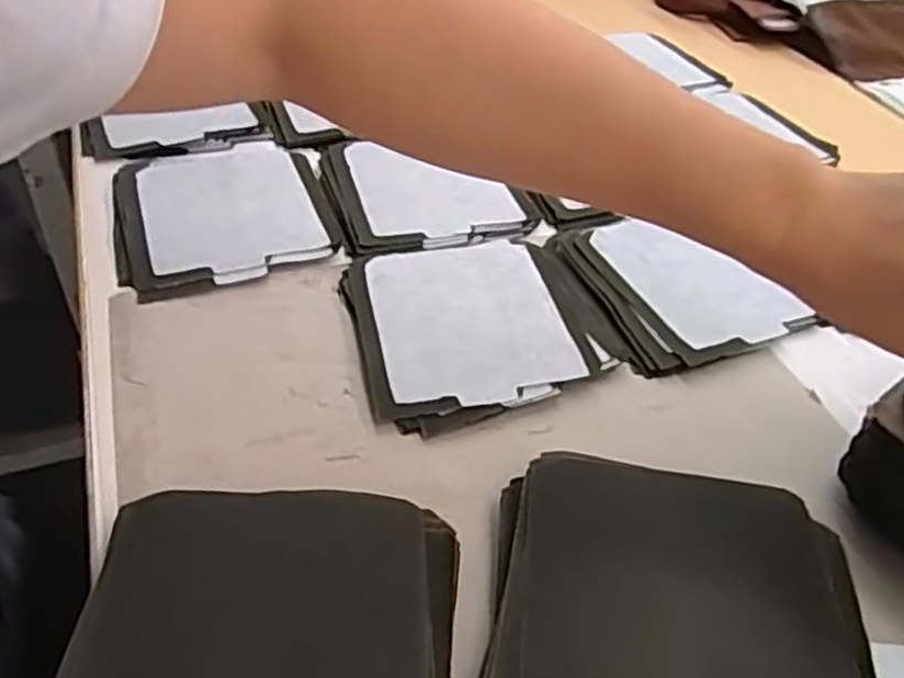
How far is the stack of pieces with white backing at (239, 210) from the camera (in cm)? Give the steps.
Edge pixels: (115, 240), (326, 204)
Actual size ≈ 14.6 cm
Size in pixels = sqrt((326 - 115)^2 + (240 - 204)^2) = 214 px
Focal length ≈ 780 px
Distance from the camera = focal length * actual size / size in pixels = 780 * 14.6 / 214 = 53.2 cm
